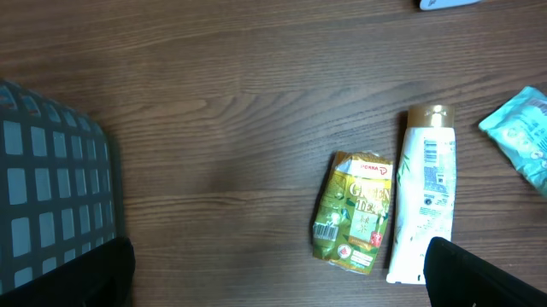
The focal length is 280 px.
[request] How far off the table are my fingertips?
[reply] 10.2 inches.
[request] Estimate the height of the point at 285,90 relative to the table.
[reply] 0.0 inches.
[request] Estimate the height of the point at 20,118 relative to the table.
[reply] 6.3 inches.
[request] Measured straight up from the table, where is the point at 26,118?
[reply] 6.1 inches.
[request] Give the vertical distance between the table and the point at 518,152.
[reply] 0.8 inches.
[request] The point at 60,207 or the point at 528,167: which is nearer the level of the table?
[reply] The point at 528,167.
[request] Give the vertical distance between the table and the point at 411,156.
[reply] 1.4 inches.
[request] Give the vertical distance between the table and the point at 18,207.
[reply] 6.7 inches.
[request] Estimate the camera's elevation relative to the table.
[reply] 14.0 inches.
